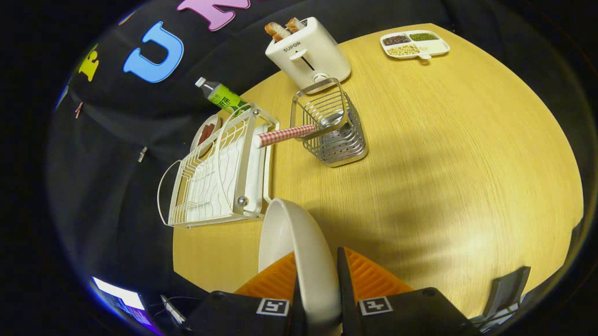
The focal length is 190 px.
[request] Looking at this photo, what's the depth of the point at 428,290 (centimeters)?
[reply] Somewhere near 5.4 cm.
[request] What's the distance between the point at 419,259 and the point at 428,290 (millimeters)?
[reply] The distance is about 147 mm.
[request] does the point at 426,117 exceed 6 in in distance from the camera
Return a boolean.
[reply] true
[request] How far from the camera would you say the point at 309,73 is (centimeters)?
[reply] Depth: 34.0 cm.
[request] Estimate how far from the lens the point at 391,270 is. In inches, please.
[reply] 7.1 in or so.
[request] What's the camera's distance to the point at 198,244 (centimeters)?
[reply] 46.2 cm from the camera.
